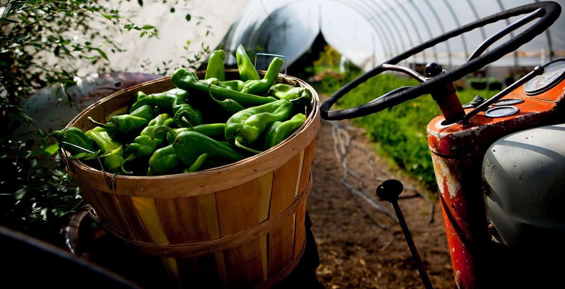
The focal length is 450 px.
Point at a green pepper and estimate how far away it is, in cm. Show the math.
Pixel: (216, 90)
Edge pixels: (172, 76), (273, 101)
Size in pixels = sqrt((273 - 172)**2 + (101 - 76)**2) = 104 px
Physical size ~ 20.2 cm
Distance = focal length * physical size / size in pixels = 450 * 20.2 / 104 = 87.4 cm
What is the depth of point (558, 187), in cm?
64.2
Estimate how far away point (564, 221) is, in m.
0.646
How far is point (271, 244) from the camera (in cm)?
78.9
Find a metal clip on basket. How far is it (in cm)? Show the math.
Pixel: (97, 158)
Edge pixels: (61, 143), (115, 182)
Size in pixels = sqrt((115 - 61)**2 + (182 - 143)**2) = 67 px
Physical size ~ 9.7 cm
Distance = focal length * physical size / size in pixels = 450 * 9.7 / 67 = 65.1 cm
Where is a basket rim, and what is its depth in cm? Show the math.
Pixel: (205, 175)
Edge pixels: (72, 173), (313, 137)
Size in pixels = sqrt((313 - 72)**2 + (173 - 137)**2) = 244 px
Physical size ~ 35.9 cm
Distance = focal length * physical size / size in pixels = 450 * 35.9 / 244 = 66.2 cm
